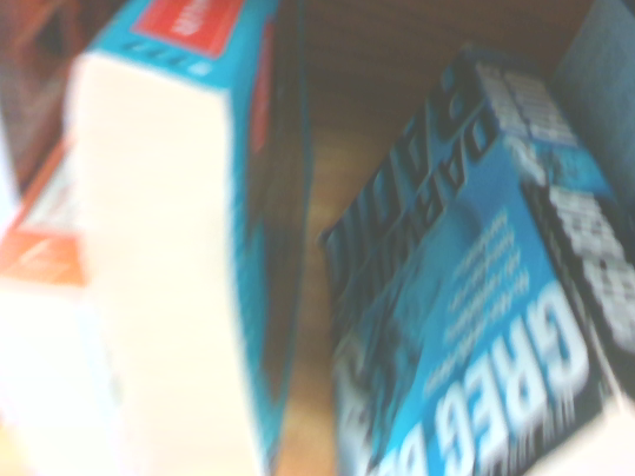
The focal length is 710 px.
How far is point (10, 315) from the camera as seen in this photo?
0.15m

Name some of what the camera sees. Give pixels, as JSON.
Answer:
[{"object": "teal-covered neighbour", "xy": [180, 286]}, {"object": "book", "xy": [474, 357]}]

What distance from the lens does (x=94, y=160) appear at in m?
0.13

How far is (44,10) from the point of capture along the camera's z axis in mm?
174

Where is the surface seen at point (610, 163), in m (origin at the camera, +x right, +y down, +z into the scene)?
(0.091, -0.023, 0.221)

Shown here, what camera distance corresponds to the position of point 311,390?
0.24 m

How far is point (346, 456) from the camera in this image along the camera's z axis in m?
0.21

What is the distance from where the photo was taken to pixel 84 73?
0.12 m

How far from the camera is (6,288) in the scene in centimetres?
14.6

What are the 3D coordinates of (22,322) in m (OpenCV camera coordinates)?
(-0.061, 0.018, 0.151)

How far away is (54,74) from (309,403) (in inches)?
4.88

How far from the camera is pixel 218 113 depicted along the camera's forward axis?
125 millimetres

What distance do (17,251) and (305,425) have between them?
0.11 metres
